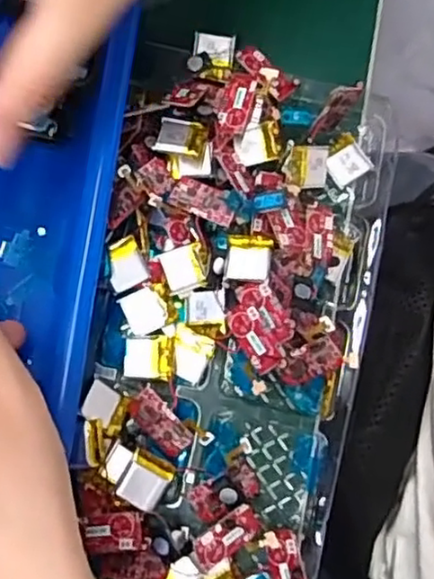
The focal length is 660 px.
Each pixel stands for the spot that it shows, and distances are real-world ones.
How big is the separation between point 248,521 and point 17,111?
0.587 ft

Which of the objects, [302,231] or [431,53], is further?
[431,53]

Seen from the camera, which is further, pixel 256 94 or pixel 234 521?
pixel 256 94

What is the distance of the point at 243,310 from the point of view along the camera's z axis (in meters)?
0.277

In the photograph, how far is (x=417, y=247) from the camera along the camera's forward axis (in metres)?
0.416

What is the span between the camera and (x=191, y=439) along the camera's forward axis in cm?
27.5

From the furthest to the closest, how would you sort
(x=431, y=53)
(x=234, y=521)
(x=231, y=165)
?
(x=431, y=53), (x=231, y=165), (x=234, y=521)

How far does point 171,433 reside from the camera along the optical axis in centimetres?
27.6

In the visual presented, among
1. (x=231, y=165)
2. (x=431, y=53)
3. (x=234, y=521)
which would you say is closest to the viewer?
(x=234, y=521)

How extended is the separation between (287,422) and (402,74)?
0.649 m

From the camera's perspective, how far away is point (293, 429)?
11.35 inches

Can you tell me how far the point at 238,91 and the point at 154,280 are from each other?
0.096 metres

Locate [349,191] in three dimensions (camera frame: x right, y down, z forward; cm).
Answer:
(6.1, -4.5, 31.4)

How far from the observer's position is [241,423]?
290 mm

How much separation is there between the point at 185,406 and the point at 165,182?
0.098m

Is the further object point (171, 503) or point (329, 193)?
point (329, 193)

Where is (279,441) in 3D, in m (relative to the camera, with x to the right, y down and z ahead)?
(0.027, 0.066, 0.289)

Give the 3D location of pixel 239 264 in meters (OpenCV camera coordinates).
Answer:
(0.009, -0.010, 0.279)

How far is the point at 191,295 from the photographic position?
28.9 centimetres

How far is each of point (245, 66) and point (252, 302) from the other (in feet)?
0.367

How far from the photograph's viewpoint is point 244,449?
0.283m

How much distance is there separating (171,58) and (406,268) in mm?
187

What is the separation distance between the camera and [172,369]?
0.277 metres
